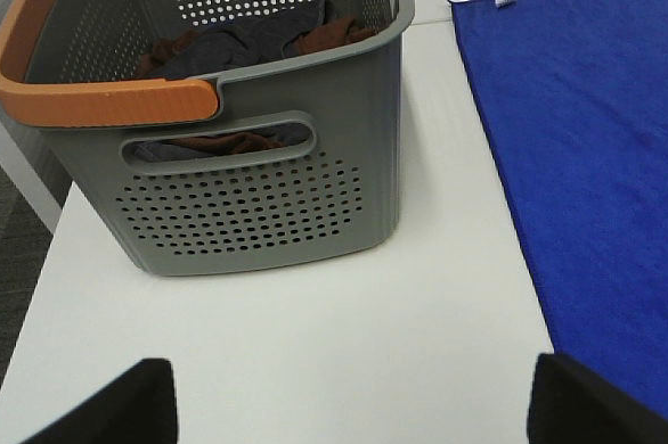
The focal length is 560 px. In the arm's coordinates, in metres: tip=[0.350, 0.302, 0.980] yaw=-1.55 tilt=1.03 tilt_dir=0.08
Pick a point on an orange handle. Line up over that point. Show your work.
Orange handle: at (91, 96)
Going straight down, the gripper lands: below the picture
Error right in the picture ≈ -0.147 m
Error up in the picture ≈ 0.207 m
Picture right, in the arm's axes = (cos(yaw), sin(yaw)) = (cos(-1.55), sin(-1.55)) = (0.021, -1.000)
Picture up, in the arm's axes = (-sin(yaw), cos(yaw)) = (1.000, 0.021)
Move = error right × picture right + error up × picture up = -0.147 × (0.021, -1.000) + 0.207 × (1.000, 0.021) = (0.204, 0.151) m
New position = tip + move = (0.350, 0.302) + (0.204, 0.151) = (0.554, 0.453) m
Distance to move = √(0.204² + 0.151²) = 0.254 m
Already lined up (within 0.02 m)? 0.254 ≥ 0.02, so no
